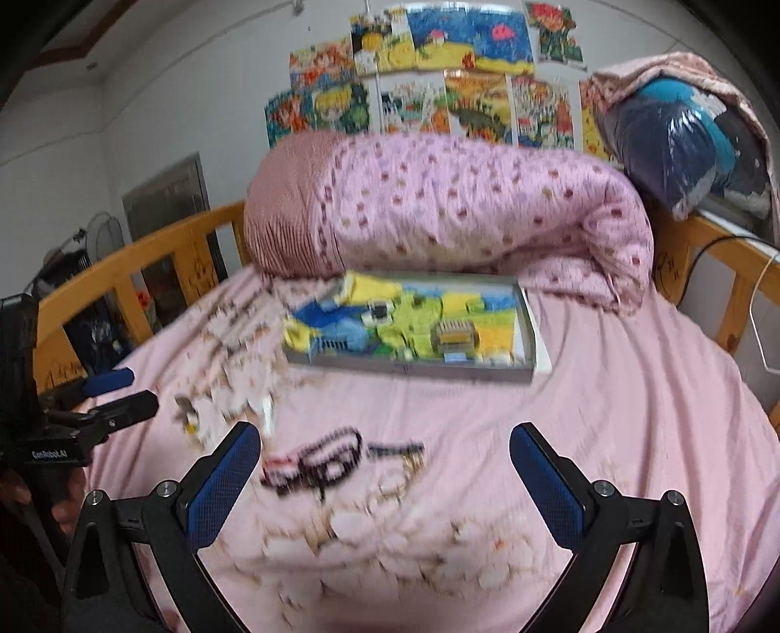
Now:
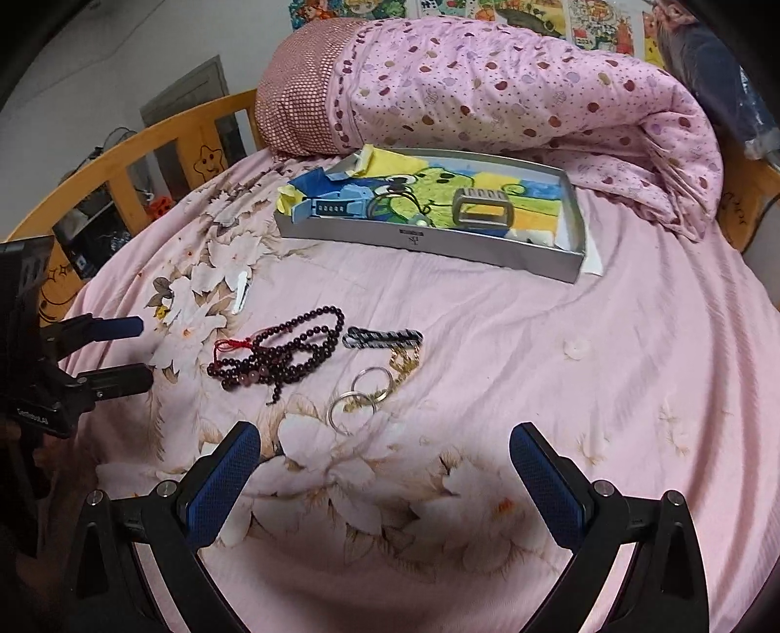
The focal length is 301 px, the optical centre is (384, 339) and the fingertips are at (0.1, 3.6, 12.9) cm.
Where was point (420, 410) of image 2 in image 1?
[431, 495]
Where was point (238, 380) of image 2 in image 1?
[289, 489]
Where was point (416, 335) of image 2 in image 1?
[419, 445]
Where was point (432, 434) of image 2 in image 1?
[442, 509]
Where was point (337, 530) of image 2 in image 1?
[390, 580]
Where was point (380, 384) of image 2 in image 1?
[399, 481]
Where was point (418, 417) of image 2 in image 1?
[431, 499]
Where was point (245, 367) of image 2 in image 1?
[291, 480]
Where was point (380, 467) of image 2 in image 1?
[411, 535]
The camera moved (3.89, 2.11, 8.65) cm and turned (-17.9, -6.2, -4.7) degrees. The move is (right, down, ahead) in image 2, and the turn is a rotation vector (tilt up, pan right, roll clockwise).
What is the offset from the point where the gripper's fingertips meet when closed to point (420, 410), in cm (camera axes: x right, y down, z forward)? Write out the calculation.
In image 1: (431, 495)
Lens distortion: too large to triangulate
Depth ≈ 17.8 cm
Right of the camera = (x − centre x) × depth ÷ focal length = (420 − 384) × 17.8 ÷ 301 = 2.1 cm
Down from the camera = (y − centre y) × depth ÷ focal length = (410 − 339) × 17.8 ÷ 301 = 4.2 cm
Offset = (right, down, depth) − fingertips = (2.1, 4.2, 17.8) − (0.1, 3.6, 12.9) = (2.0, 0.6, 4.9) cm
If I closed now, would that point be between the fingertips? no
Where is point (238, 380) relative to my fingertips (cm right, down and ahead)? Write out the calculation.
In image 1: (289, 489)
Lens distortion: noticeable, but triangulation still works here
Corrected for the turn = (289, 489) rotated by (17.9, 6.2, 4.7) degrees = (324, 376)
Shift in x = 324 − 238 = 86 px
Pixels from centre = 324 − 384 = -60 px
Depth = (focal length × move right − pixels from centre × move ahead) ÷ shift = (301 × 3.89 − (-60) × 8.65) ÷ 86 = (1170.89 − (-519)) ÷ 86 = 1689.89 ÷ 86 = 19.6 cm
Right of the camera ≈ -10.4 cm
Down from the camera ≈ 3.0 cm
Offset = (right, down, depth) − fingertips = (-10.4, 3.0, 19.6) − (0.1, 3.6, 12.9) = (-10.5, -0.6, 6.7) cm
If I closed now, would that point be between the fingertips? no
